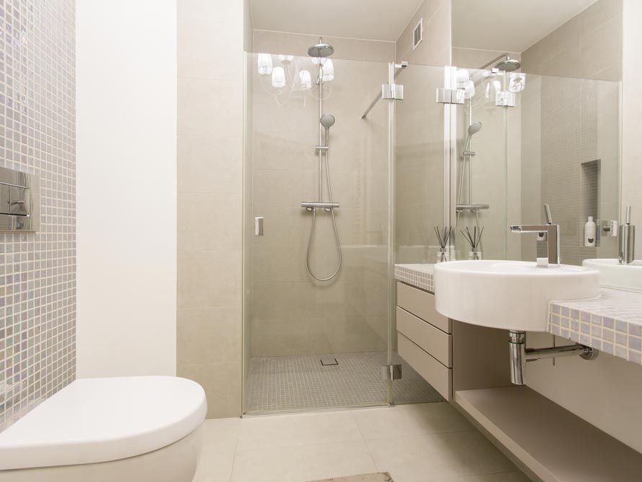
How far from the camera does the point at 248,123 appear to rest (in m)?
1.92

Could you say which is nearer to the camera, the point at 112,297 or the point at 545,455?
the point at 545,455

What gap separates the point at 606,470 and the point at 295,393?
4.57 ft

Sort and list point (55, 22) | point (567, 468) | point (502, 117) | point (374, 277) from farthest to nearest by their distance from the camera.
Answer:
point (374, 277) > point (502, 117) > point (55, 22) > point (567, 468)

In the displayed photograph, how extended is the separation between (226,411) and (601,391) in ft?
5.38

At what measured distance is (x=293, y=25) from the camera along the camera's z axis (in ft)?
8.81

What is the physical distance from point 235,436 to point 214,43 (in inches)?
76.6

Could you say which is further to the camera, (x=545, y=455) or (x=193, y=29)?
(x=193, y=29)

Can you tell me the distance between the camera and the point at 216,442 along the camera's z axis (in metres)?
1.67

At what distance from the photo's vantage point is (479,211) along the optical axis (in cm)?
188

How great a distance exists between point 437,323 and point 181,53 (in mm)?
1790

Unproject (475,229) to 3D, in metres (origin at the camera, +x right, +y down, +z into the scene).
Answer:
(0.82, -0.06, 1.90)

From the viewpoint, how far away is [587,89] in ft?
4.30

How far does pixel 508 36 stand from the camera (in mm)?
1693

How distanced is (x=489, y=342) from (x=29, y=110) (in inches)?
78.1

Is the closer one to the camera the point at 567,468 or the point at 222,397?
the point at 567,468

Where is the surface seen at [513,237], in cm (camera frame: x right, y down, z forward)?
(91, -2, 168)

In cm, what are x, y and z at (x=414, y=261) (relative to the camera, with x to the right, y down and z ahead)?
(53, 12, 204)

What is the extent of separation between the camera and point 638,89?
3.69 ft

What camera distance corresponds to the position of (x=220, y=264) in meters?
1.86

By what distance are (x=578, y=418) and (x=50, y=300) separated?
2035 mm

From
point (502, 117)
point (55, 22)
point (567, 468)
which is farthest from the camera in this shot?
point (502, 117)

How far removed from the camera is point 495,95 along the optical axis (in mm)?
1790
